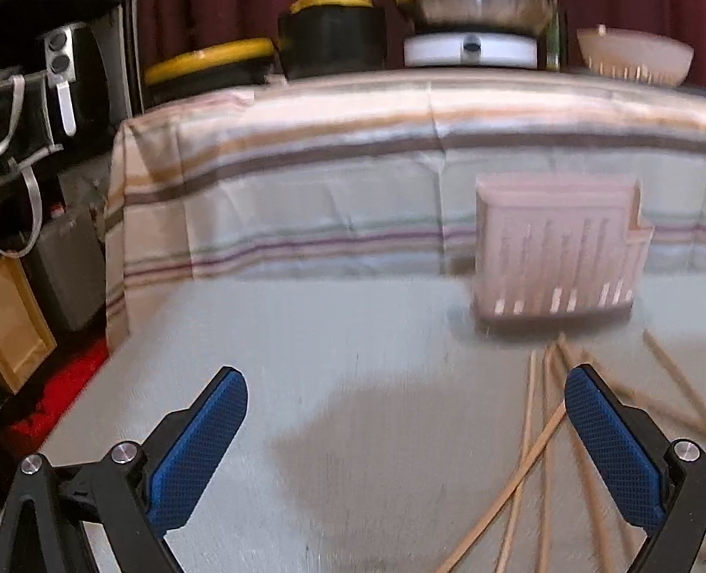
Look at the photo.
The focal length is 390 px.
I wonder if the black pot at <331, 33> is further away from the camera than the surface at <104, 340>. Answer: no
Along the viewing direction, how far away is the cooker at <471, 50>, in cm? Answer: 50.6 cm from the camera.
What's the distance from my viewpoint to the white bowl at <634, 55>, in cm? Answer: It's about 41.5 cm away.
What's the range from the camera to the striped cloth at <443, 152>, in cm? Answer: 49.0 cm or so.
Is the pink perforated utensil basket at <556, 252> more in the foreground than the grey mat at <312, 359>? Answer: yes
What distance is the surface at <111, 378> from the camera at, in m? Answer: It's about 0.371 m away.
